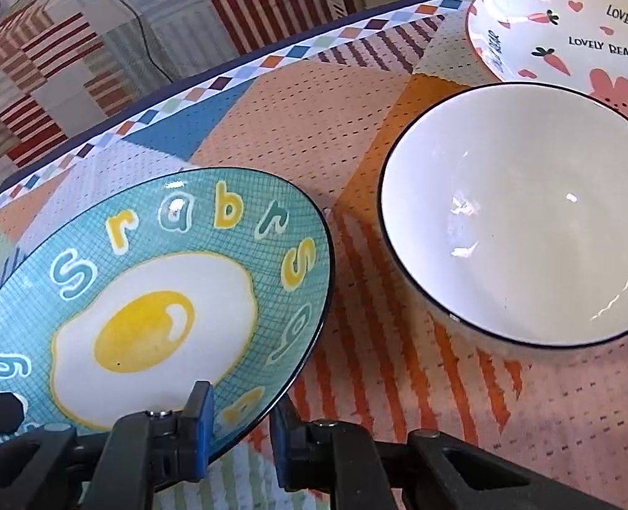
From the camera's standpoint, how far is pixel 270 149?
0.30 meters

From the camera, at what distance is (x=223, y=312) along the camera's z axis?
205 millimetres

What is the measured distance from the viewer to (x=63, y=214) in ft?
1.10

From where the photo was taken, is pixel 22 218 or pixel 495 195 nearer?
pixel 495 195

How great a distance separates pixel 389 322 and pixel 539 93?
0.407ft

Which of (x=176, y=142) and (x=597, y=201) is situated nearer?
(x=597, y=201)

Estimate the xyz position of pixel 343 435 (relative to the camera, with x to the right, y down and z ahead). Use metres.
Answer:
(0.007, 0.036, 0.089)

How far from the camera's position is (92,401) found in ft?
0.62

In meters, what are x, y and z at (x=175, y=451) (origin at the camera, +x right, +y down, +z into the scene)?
(-0.029, 0.043, 0.091)

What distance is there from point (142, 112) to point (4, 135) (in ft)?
3.31

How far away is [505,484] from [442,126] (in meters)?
0.15

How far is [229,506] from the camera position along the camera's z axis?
0.584 ft

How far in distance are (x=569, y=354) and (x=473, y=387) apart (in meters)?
0.06

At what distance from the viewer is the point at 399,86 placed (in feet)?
0.97

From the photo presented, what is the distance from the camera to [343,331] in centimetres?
21.2

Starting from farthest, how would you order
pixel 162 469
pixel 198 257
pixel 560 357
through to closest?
pixel 198 257 > pixel 560 357 > pixel 162 469

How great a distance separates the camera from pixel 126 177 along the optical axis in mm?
333

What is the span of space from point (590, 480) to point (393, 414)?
9.1 centimetres

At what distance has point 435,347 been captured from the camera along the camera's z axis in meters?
0.20

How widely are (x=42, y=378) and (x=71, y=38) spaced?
1.03 metres

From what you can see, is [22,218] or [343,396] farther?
[22,218]

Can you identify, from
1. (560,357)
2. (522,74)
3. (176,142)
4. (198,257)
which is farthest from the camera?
(176,142)

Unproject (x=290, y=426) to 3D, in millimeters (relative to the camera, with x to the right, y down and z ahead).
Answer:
(-5, 39, 102)
